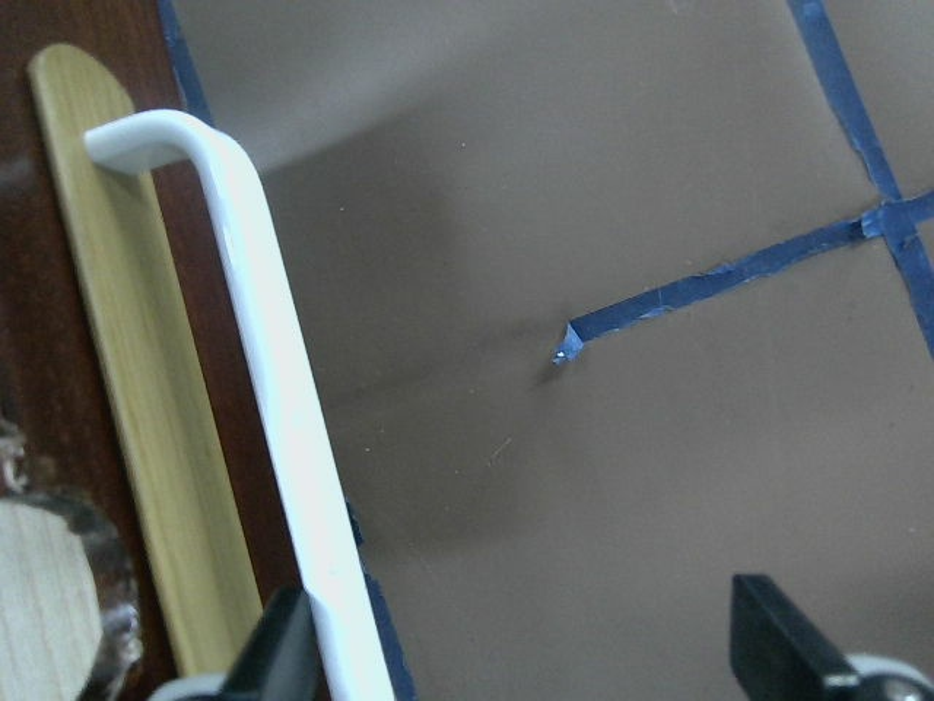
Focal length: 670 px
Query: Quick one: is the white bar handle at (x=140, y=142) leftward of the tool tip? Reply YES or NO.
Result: YES
